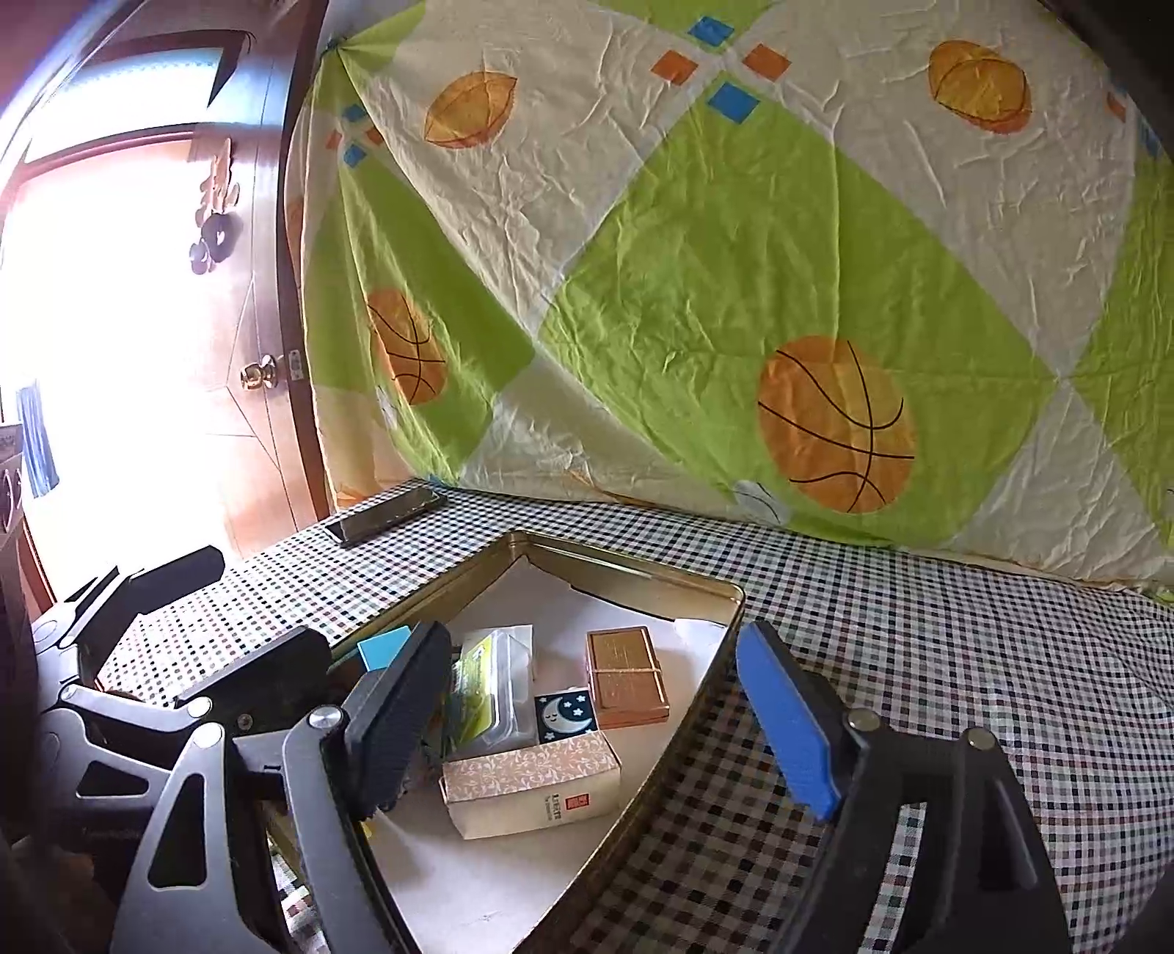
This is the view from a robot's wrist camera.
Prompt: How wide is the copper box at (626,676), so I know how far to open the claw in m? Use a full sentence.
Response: The copper box at (626,676) is approximately 0.043 m in width.

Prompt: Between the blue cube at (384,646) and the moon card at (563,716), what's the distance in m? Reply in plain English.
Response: Straight-line distance, the blue cube at (384,646) to the moon card at (563,716): 0.100 m.

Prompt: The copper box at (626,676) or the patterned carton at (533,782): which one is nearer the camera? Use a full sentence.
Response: Of the copper box at (626,676) and the patterned carton at (533,782), the shallower in depth is the patterned carton.

